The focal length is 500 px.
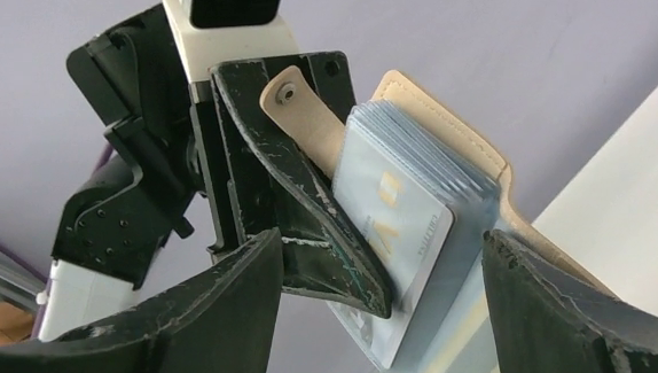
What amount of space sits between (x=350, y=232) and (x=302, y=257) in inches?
1.53

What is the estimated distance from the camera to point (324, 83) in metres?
0.229

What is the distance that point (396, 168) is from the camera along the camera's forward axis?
16.5 cm

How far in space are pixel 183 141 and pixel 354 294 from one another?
16.9 centimetres

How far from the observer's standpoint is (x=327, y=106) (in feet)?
0.716

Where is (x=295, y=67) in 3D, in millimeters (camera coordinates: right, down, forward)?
(-13, -50, 208)

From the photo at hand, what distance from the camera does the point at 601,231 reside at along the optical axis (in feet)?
1.895

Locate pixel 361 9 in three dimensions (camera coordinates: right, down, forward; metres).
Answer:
(0.043, -0.222, 0.621)

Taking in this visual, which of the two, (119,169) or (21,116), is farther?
(21,116)

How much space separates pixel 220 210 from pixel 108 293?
0.153 metres

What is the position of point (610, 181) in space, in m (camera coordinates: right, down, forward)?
(0.371, -0.006, 0.612)

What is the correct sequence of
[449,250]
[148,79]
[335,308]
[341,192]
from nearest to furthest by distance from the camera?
[449,250] → [341,192] → [335,308] → [148,79]

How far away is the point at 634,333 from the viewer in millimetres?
69

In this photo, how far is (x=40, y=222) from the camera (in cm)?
68.6

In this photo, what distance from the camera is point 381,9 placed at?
623 mm

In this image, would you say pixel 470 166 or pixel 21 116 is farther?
pixel 21 116

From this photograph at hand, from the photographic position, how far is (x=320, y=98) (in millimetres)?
227

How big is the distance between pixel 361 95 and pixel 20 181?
0.445 metres

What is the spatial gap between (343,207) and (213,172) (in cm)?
7.0

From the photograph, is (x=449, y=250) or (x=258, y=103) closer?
(x=449, y=250)

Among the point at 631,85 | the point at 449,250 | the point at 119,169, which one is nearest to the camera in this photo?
the point at 449,250

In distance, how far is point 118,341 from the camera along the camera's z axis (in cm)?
7.3

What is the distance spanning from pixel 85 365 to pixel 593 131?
0.776m
